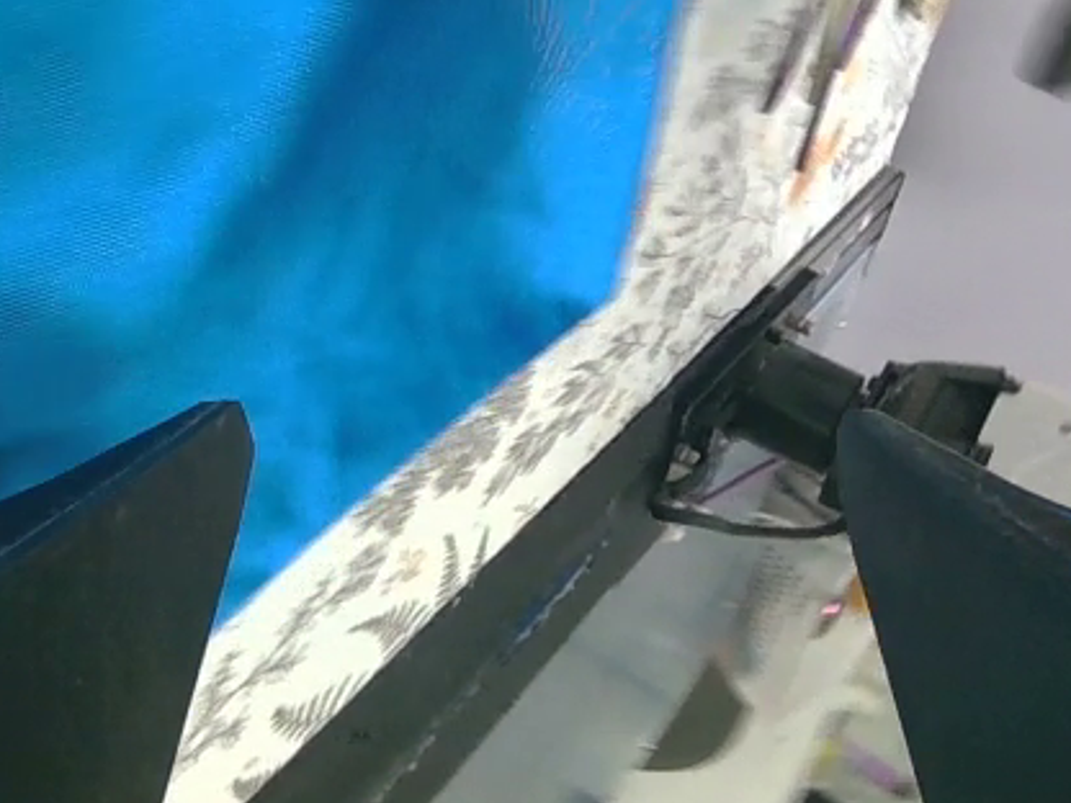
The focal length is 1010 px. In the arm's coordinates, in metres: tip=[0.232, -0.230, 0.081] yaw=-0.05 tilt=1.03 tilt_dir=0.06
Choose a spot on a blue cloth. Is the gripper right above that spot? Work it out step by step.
Blue cloth: at (204, 27)
Going straight down, the gripper lands at: (237, 283)
Offset right in the picture ≈ 0.007 m (measured parallel to the ground, though from here the point appears left of the landing spot)
Offset up in the picture ≈ 0.044 m
Picture right, in the arm's axes = (cos(yaw), sin(yaw)) = (cos(-0.05), sin(-0.05)) = (0.999, -0.050)
Picture up, in the arm's axes = (-sin(yaw), cos(yaw)) = (0.050, 0.999)
Move = offset right × picture right + offset up × picture up = 0.007 × (0.999, -0.050) + 0.044 × (0.050, 0.999) = (0.009, 0.044) m
New position = tip + move = (0.232, -0.230) + (0.009, 0.044) = (0.241, -0.186) m
Length of the move = √(0.009² + 0.044²) = 0.045 m
Lined up (within 0.02 m)? 0.045 ≥ 0.02, so no
